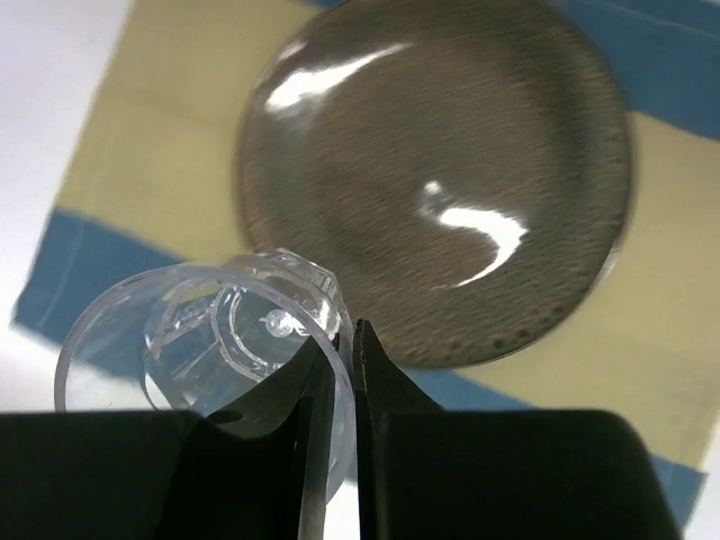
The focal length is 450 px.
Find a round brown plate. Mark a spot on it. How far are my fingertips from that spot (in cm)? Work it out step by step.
Where the fingertips would meet: at (346, 330), depth ≈ 14.9 cm
Round brown plate: at (435, 152), depth ≈ 28.5 cm
Forward = object depth − fingertip depth = 28.5 − 14.9 = 13.6 cm
Right of the fingertips ≈ 5.3 cm
Down from the fingertips ≈ -9.7 cm
Total distance = √(forward² + right² + down²) = √(13.6² + 5.3² + (-9.7)²) = 17.5 cm
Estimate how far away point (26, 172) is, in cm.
32.4
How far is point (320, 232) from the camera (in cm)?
29.0
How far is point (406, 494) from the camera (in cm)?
3.0
